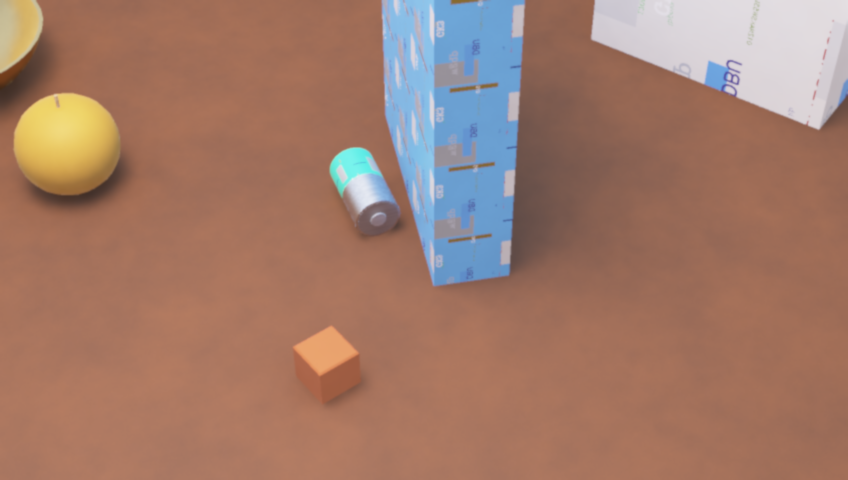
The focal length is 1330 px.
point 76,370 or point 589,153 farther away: point 589,153
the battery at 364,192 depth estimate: 92.6 centimetres
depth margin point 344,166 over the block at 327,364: 13.4 centimetres
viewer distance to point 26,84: 107.0 centimetres
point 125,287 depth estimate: 90.5 centimetres
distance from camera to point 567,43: 110.7 centimetres
